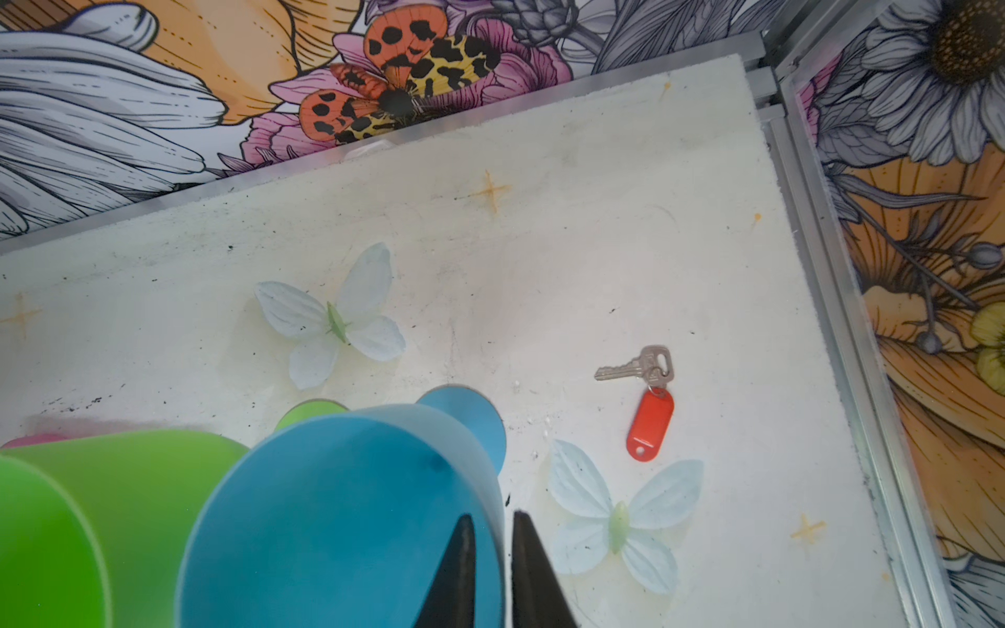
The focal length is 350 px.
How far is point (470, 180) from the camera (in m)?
0.26
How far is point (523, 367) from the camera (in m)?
0.25
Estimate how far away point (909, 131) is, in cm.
23.8
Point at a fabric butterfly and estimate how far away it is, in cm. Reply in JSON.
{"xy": [431, 64], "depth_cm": 24.3}
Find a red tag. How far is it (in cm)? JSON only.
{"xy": [654, 413], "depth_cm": 24.1}
